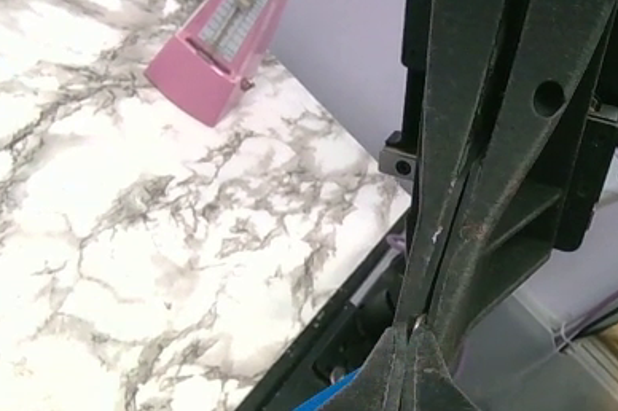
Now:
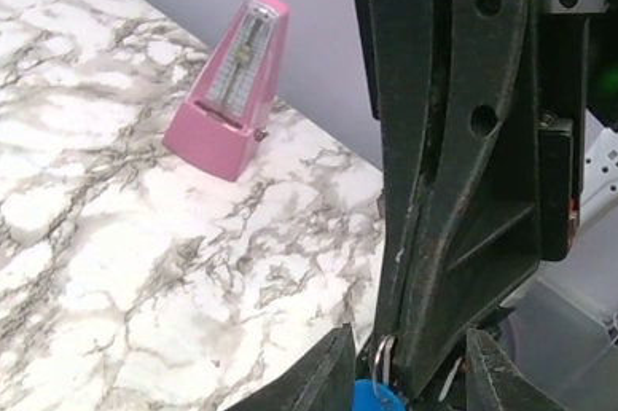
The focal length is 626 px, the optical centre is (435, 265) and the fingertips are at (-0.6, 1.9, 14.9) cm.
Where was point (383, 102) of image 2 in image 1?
[433, 54]
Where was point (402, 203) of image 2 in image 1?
[443, 174]
